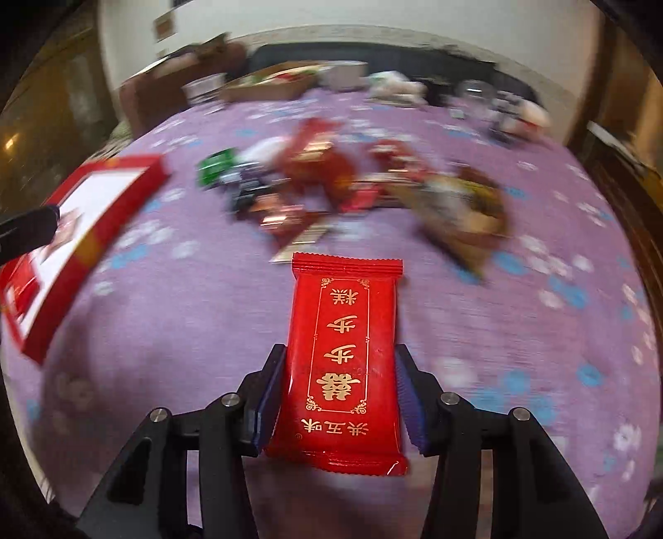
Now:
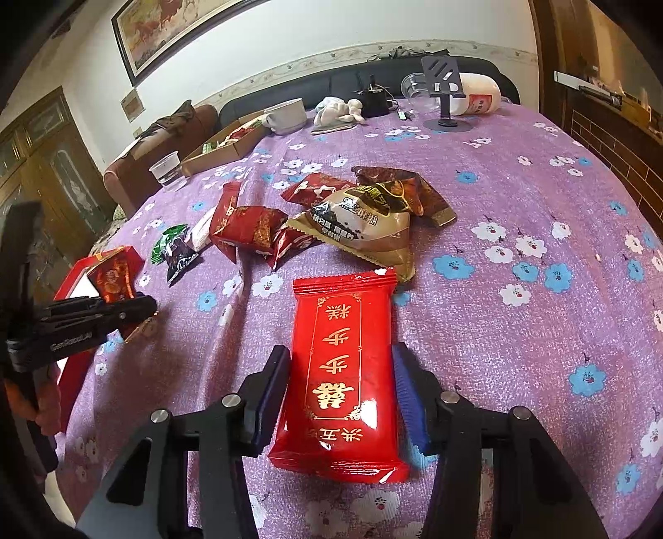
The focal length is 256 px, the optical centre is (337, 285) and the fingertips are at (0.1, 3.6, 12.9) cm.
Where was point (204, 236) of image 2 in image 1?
[267, 163]
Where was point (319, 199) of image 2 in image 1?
[399, 166]
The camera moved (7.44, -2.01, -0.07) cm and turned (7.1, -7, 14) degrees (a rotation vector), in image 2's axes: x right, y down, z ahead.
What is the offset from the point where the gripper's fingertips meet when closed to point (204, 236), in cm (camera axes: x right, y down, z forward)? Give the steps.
Same point in image 1: (267, 163)
Lens distortion: too large to triangulate
Depth by eye ≈ 23.7 cm
Right of the camera ≈ -13.9 cm
Down from the camera ≈ -5.1 cm
Offset = (right, down, depth) - fingertips = (-13.9, -5.1, 23.7) - (0.1, 3.6, 12.9) = (-14.0, -8.7, 10.8) cm
Between the fingers? no
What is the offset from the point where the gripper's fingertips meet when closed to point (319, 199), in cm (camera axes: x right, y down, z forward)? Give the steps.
Same point in image 1: (399, 166)
Lens distortion: significant, but it mostly cancels in the depth
With the camera's turn undone = (399, 166) rotated by (-7.1, 7, -14) degrees = (402, 185)
Disparity in x = 402 - 319 = 83 px
Pixels from centre = 402 - 337 = 65 px
Depth = (focal length × move right - pixels from centre × move ahead) / disparity = (256 × 7.44 - 65 × (-0.07)) / 83 = (1904.64 - (-4.55)) / 83 = 1909.19 / 83 = 23.0 cm
Right of the camera ≈ -1.7 cm
Down from the camera ≈ -8.1 cm
Offset = (right, down, depth) - fingertips = (-1.7, -8.1, 23.0) - (0.1, 3.6, 12.9) = (-1.8, -11.7, 10.1) cm
Between the fingers? no
